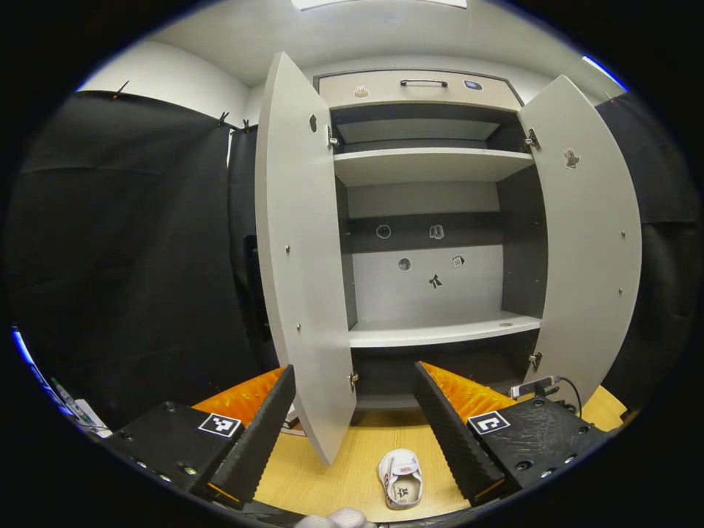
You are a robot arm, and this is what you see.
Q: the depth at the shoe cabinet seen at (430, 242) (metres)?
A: 0.66 metres
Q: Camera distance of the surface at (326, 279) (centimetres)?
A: 35 centimetres
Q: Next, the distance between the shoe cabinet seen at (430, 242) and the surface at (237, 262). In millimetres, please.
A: 751 millimetres
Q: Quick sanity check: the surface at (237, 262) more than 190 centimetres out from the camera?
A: no
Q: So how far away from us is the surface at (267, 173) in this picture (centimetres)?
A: 20 centimetres
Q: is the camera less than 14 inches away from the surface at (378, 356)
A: no
